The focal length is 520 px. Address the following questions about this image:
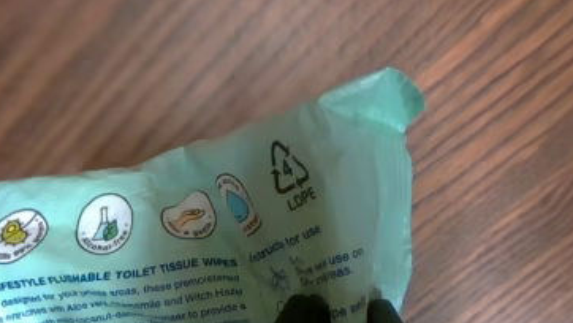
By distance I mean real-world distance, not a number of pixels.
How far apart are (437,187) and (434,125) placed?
2.5 cm

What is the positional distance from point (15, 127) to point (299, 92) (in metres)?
0.112

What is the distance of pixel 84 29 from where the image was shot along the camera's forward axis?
0.678 ft

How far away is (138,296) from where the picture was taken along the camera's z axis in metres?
0.202

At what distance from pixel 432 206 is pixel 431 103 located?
0.042 m

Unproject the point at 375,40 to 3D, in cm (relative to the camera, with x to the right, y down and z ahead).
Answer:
(3.6, -4.8, 20.2)

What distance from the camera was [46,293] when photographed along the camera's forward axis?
201 mm

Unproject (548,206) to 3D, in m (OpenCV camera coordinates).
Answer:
(0.109, 0.019, 0.204)

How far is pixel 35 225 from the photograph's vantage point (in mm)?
208

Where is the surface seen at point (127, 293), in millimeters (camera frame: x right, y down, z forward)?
(-59, 50, 202)

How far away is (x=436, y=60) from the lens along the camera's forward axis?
201 millimetres

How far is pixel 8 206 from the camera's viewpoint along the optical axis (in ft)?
0.686

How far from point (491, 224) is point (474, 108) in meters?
0.048

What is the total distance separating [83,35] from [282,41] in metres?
0.078

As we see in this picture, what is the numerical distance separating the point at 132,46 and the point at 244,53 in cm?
4.4

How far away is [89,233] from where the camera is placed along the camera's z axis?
0.680 ft

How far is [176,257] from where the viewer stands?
0.670ft

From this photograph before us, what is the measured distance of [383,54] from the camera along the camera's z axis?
0.663ft
